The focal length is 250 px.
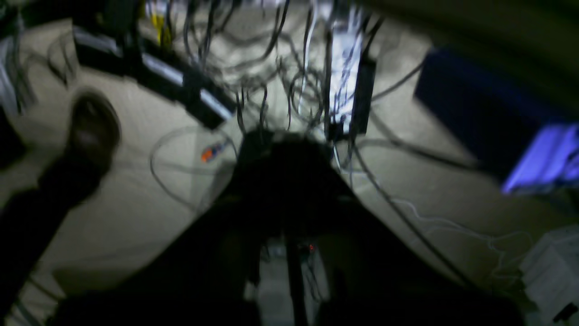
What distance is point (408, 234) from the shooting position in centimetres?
111.8

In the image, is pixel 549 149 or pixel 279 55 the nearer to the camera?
pixel 549 149

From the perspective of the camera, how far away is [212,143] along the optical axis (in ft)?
2.34

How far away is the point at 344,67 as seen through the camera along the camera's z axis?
0.58 metres

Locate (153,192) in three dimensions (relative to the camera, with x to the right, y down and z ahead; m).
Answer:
(-0.461, 0.087, 0.801)

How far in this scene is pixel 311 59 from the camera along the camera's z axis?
0.60 metres

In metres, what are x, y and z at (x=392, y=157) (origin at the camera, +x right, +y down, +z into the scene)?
(0.342, -0.030, 0.854)

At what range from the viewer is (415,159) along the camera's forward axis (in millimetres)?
864

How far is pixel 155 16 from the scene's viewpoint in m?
0.50

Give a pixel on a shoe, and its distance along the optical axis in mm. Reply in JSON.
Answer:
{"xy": [91, 129], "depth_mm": 613}

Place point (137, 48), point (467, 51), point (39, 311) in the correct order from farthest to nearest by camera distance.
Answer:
point (39, 311) → point (137, 48) → point (467, 51)

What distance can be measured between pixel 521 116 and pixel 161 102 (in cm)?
69.6

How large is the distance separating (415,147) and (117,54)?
0.87 m

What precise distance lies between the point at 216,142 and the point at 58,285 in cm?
107.8

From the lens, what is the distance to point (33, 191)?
20.40 inches

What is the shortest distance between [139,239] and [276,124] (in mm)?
702

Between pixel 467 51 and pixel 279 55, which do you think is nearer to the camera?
pixel 467 51

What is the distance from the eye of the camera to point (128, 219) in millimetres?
863
